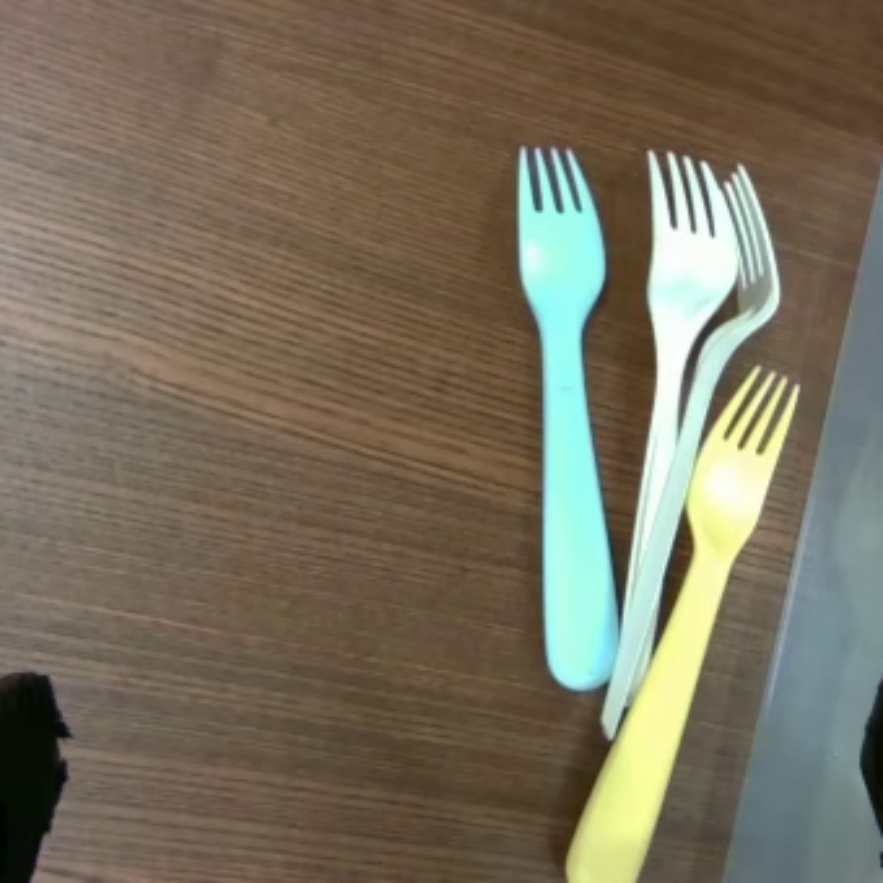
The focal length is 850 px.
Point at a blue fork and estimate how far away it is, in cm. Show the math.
Pixel: (559, 235)
Edge pixels: (558, 150), (578, 690)
Apparent size = √((578 − 558)² + (690 − 150)²) = 540 px
True size ≈ 15.8 cm
Distance = focal length × true size ÷ apparent size = 850 × 15.8 ÷ 540 = 24.9 cm
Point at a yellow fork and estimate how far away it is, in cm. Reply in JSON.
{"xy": [744, 440], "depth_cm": 25.9}
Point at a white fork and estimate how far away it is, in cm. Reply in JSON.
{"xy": [757, 258], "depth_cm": 24.9}
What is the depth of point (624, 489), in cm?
25.2
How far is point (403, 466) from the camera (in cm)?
23.8
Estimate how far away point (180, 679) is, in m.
0.221
